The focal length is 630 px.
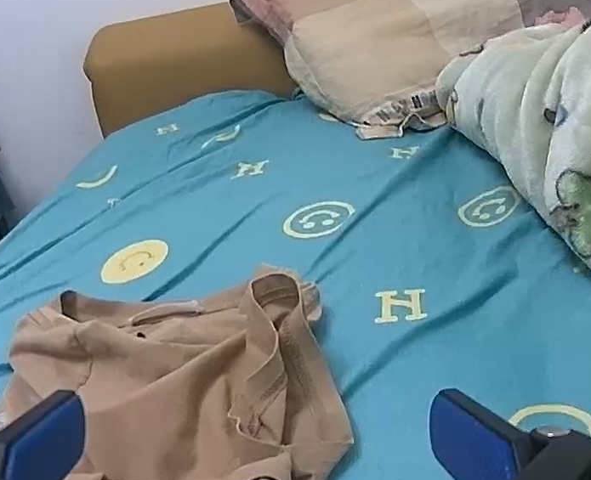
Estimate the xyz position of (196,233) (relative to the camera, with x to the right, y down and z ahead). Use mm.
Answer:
(-105, -8, 662)

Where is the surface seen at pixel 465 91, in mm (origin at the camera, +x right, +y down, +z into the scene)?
(204, -178, 725)

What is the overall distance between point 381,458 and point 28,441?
287mm

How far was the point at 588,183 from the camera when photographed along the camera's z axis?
1.544 feet

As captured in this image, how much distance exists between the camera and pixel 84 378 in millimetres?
379

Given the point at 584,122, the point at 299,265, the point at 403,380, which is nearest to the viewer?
the point at 403,380

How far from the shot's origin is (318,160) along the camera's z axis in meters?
0.80

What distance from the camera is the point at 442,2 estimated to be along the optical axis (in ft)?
3.12

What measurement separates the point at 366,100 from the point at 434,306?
0.49 m

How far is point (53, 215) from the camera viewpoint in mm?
758

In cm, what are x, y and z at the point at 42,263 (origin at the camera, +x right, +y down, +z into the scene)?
(-27.4, 2.5, 64.7)

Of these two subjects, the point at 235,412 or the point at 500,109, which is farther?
the point at 500,109

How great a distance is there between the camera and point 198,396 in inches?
14.31

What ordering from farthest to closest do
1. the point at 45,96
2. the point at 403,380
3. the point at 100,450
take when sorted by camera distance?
the point at 45,96 → the point at 403,380 → the point at 100,450

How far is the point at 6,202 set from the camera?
1.36 metres

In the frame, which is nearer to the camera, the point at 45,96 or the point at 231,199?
the point at 231,199

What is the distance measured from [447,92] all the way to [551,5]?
323mm

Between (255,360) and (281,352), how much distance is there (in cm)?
2.4

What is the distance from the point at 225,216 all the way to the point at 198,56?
1.763ft

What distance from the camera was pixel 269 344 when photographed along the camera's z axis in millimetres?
369

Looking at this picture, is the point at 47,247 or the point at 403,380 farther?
the point at 47,247

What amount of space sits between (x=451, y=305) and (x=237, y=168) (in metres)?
0.41

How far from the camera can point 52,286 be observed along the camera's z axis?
60.7 cm
